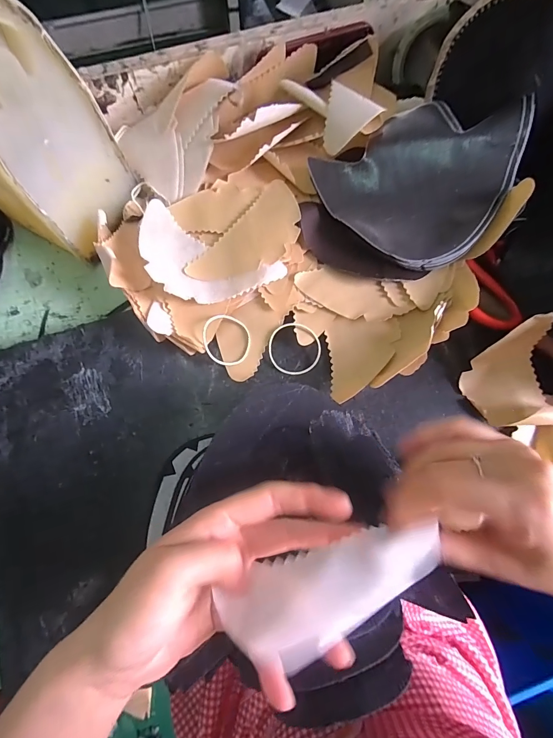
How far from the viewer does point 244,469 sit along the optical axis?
0.268 m

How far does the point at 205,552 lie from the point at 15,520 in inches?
9.33

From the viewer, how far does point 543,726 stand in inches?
33.39

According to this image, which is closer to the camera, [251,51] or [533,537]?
[533,537]

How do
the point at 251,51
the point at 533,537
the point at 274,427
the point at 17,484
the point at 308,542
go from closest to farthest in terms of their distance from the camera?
1. the point at 533,537
2. the point at 308,542
3. the point at 274,427
4. the point at 17,484
5. the point at 251,51

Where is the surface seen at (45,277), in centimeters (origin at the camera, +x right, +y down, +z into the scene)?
(-26.0, -10.3, 38.7)

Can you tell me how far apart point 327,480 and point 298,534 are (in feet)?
0.194

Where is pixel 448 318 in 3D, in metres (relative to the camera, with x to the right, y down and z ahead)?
(0.158, -0.047, 0.316)

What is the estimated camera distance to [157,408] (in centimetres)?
33.2

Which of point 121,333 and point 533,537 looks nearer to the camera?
point 533,537

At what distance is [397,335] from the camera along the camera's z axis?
328 millimetres

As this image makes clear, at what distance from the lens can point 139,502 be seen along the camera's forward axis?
0.304m

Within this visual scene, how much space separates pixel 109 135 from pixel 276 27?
0.727 ft

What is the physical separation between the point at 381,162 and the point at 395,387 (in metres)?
0.232

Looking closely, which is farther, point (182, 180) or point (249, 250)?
point (182, 180)

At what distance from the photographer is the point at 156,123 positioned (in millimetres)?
379

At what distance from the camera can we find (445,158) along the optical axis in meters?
0.340

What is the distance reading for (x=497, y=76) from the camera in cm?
31.6

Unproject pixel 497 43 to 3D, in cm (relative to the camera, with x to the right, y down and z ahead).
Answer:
(19.4, -28.6, 30.3)

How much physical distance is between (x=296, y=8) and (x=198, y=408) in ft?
5.417

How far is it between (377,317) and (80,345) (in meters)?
0.293

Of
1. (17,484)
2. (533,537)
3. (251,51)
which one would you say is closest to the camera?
(533,537)

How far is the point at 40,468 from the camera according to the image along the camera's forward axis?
0.314m
